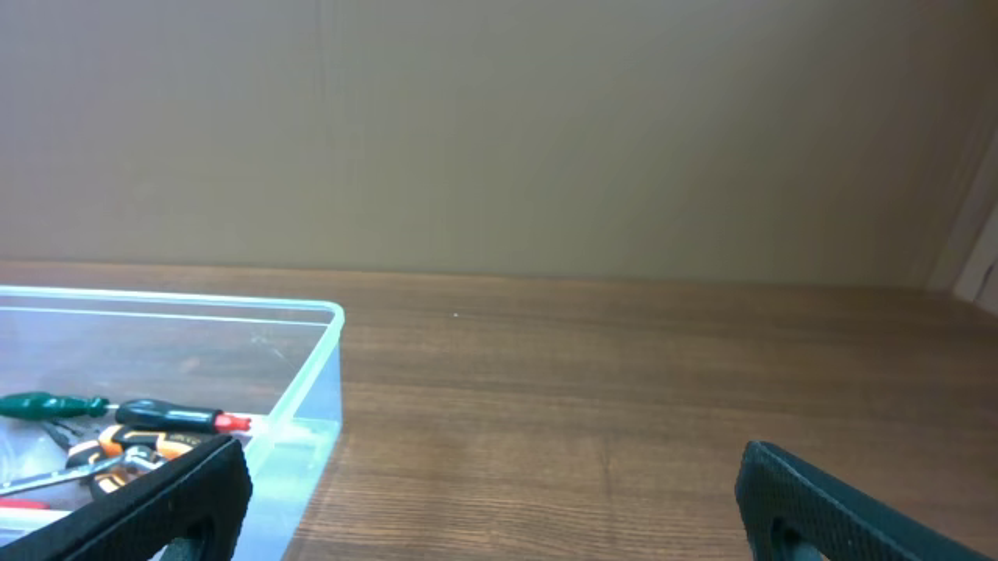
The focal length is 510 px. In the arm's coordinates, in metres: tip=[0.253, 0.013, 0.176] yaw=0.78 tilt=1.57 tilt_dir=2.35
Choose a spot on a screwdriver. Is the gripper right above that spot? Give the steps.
Screwdriver: at (36, 405)
Spot straight below the gripper: below the image
Offset right in the image ≈ -0.330 m
Offset up in the image ≈ 0.217 m
Image right, in the arm's axes = (cos(yaw), sin(yaw)) = (cos(0.78), sin(0.78)) = (0.711, 0.703)
Image up, in the arm's axes = (-sin(yaw), cos(yaw)) = (-0.703, 0.711)
Move = offset right * image right + offset up * image up = -0.330 * (0.711, 0.703) + 0.217 * (-0.703, 0.711) = (-0.387, -0.078) m
Goal = tip + move = (0.253, 0.013) + (-0.387, -0.078) = (-0.134, -0.065) m
Distance to move = sqrt((-0.387)^2 + (-0.078)^2) = 0.395 m
Lined up (within 0.02 m)? 0.395 >= 0.02, so no
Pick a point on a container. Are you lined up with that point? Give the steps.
Container: at (237, 356)
Spot straight below the gripper: below the image
Offset right in the image ≈ -0.182 m
Offset up in the image ≈ 0.231 m
Image right, in the arm's axes = (cos(yaw), sin(yaw)) = (cos(0.78), sin(0.78)) = (0.711, 0.703)
Image up, in the arm's axes = (-sin(yaw), cos(yaw)) = (-0.703, 0.711)
Move = offset right * image right + offset up * image up = -0.182 * (0.711, 0.703) + 0.231 * (-0.703, 0.711) = (-0.292, 0.036) m
Goal = tip + move = (0.253, 0.013) + (-0.292, 0.036) = (-0.039, 0.049) m
Distance to move = sqrt((-0.292)^2 + 0.036^2) = 0.294 m
Lined up (within 0.02 m)? 0.294 >= 0.02, so no
